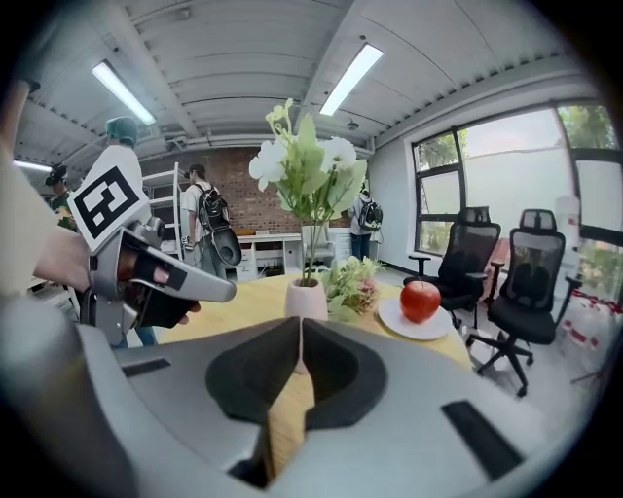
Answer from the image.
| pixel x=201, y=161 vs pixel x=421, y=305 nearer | Pixel x=421, y=305. |
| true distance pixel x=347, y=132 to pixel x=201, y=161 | 2.98 metres. |
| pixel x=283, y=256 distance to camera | 2.47 metres. |
